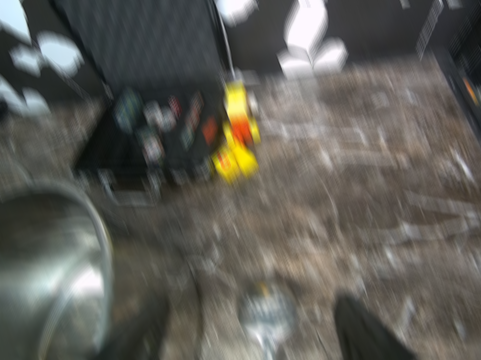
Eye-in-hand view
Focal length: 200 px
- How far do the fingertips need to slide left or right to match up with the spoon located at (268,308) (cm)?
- 2.0 cm to the right
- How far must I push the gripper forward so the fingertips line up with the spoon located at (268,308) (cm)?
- 8.2 cm
